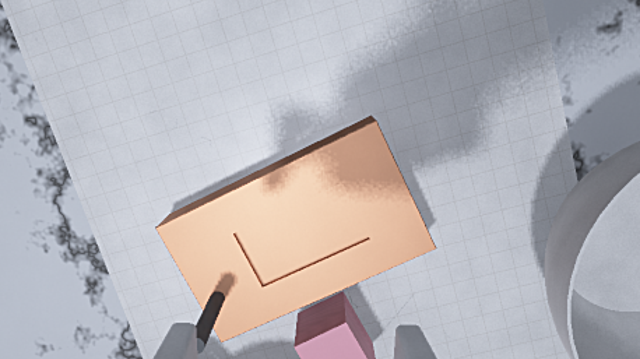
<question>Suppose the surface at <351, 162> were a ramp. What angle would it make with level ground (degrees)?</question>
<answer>0</answer>
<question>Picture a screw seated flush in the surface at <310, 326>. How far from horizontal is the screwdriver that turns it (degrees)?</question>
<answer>0</answer>
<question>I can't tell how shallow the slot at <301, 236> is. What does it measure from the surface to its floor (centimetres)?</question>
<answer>0.3</answer>
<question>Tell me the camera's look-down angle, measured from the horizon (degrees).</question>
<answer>78</answer>
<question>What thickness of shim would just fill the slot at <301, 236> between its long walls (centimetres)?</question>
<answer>3.4</answer>
